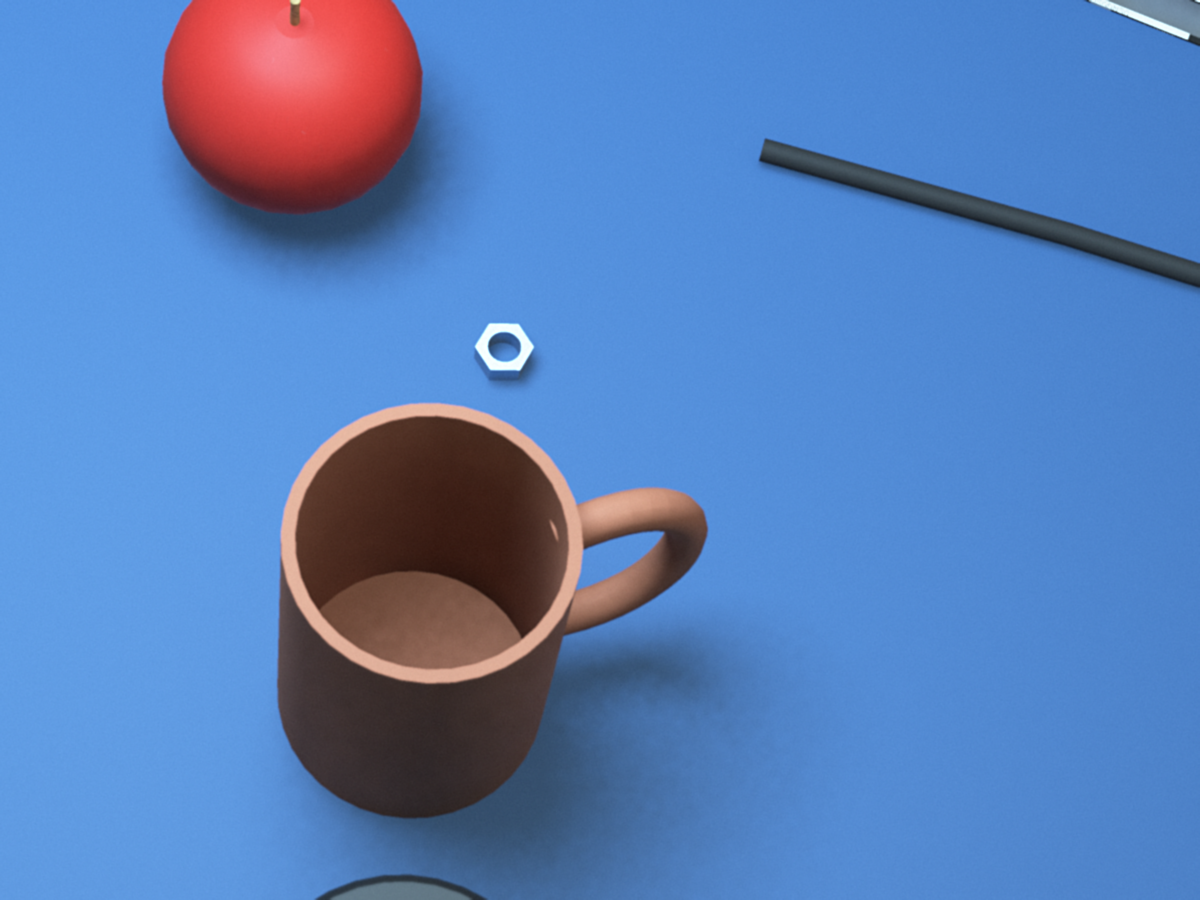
### What is the distance between the camera and the mug near (444, 588) (centimetres)? Leave out the unit.
76.4

### Compared with the nut near (507, 337), is the spot at pixel (350, 439) farther from the camera?
no

### the depth at the spot at pixel (368, 25) (centimetres)? Leave out the unit.
76.6

